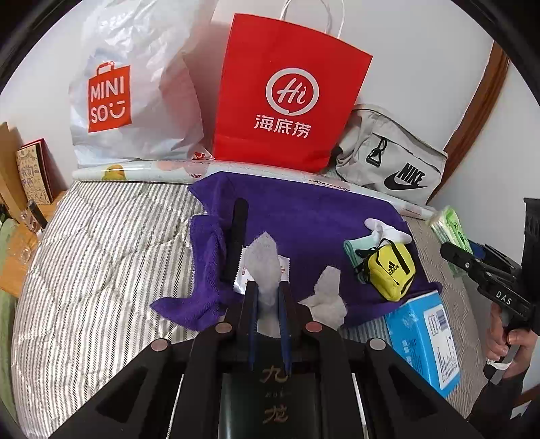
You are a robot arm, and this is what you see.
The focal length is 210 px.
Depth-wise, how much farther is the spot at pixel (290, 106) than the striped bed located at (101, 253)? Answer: around 86 mm
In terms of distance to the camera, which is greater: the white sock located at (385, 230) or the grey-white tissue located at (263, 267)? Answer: the white sock
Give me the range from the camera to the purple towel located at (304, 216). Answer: around 320 mm
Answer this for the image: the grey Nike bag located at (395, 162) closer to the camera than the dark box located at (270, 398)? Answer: nope
